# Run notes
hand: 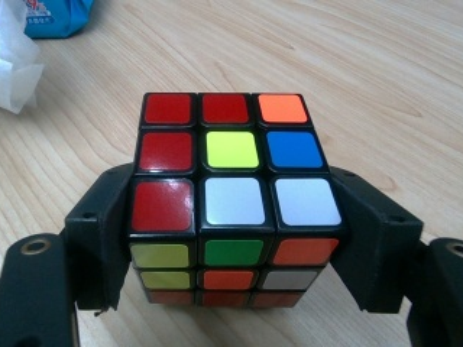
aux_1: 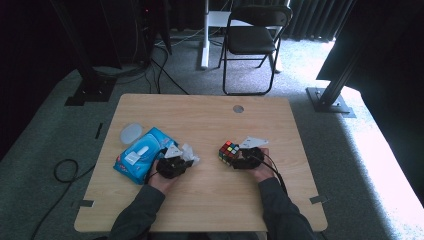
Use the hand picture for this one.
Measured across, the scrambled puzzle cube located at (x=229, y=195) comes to 4.8 cm.
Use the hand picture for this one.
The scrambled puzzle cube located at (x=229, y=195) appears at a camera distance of 7.4 cm.
